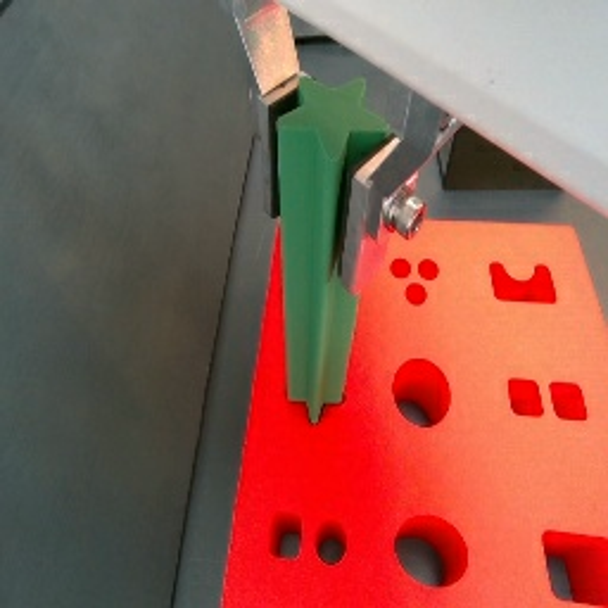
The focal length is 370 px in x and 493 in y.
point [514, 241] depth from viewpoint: 0.277 m.
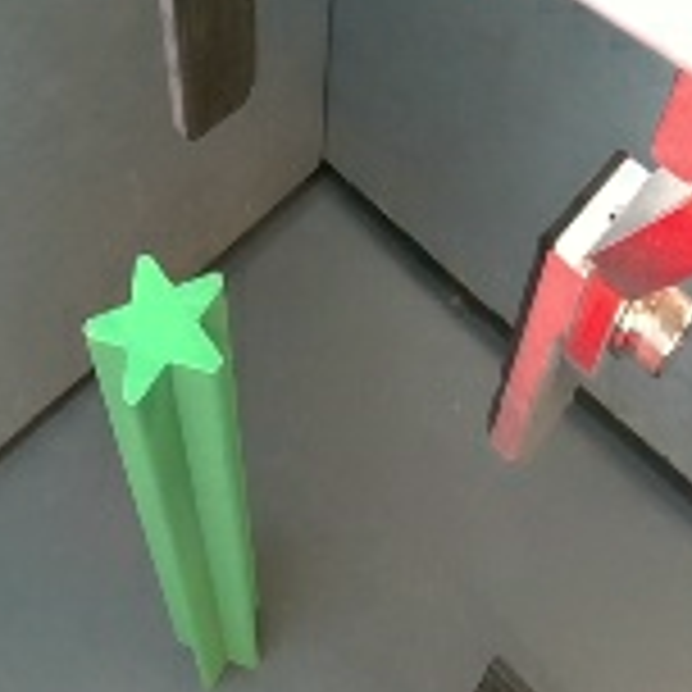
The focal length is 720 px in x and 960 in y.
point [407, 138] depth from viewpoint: 0.385 m.
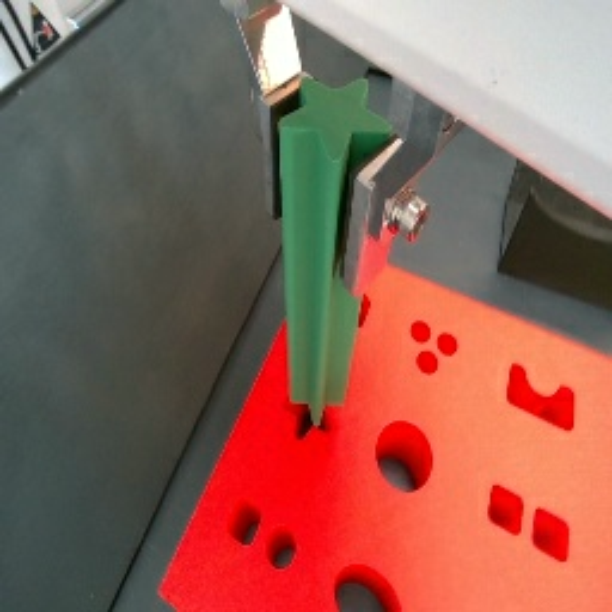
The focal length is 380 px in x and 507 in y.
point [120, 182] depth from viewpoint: 0.286 m.
